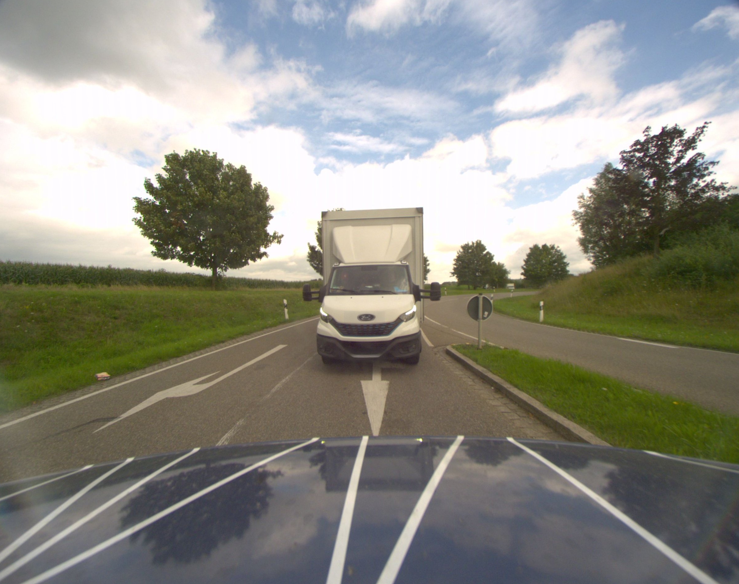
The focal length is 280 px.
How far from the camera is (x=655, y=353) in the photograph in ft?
25.8

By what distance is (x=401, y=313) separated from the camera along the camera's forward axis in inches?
216

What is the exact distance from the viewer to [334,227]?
712cm

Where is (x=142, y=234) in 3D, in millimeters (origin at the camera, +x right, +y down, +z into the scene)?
(-15084, -3792, 18556)

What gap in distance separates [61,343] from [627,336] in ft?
59.1

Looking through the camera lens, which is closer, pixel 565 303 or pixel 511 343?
pixel 511 343

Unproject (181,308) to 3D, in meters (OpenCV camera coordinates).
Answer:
(-7.54, 0.68, 11.19)

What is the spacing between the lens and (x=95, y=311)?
8339mm

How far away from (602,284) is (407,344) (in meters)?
17.3

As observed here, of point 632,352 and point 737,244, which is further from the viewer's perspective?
point 737,244

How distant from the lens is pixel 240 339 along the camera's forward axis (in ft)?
31.4

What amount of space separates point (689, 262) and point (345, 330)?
59.4ft

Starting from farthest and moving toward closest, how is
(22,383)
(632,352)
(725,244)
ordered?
1. (725,244)
2. (632,352)
3. (22,383)

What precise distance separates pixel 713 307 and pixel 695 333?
2.30 m

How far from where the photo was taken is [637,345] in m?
9.09

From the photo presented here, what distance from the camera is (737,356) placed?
25.1ft

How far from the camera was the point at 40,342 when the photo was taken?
21.5 ft

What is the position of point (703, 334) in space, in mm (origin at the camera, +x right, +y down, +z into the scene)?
(12502, 1587, 10659)

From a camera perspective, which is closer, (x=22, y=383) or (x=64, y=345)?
(x=22, y=383)

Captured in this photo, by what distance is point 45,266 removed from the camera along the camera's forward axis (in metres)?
21.5

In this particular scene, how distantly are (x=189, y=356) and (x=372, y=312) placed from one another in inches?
201

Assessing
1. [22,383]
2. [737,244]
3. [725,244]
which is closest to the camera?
[22,383]

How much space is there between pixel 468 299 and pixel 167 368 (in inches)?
1273
